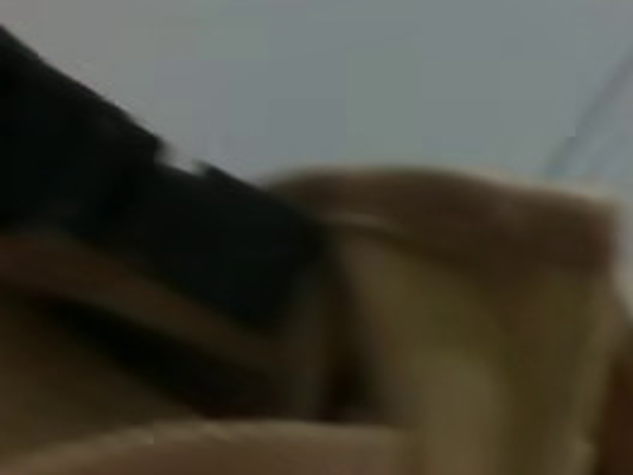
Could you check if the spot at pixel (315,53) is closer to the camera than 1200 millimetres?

yes

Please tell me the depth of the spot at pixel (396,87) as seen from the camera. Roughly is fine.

roughly 735 millimetres

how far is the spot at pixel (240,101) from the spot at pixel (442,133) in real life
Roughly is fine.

roughly 119 millimetres

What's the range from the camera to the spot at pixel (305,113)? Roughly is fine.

roughly 750 millimetres

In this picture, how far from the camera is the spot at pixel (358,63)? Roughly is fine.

roughly 752 millimetres

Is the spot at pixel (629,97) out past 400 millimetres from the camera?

yes

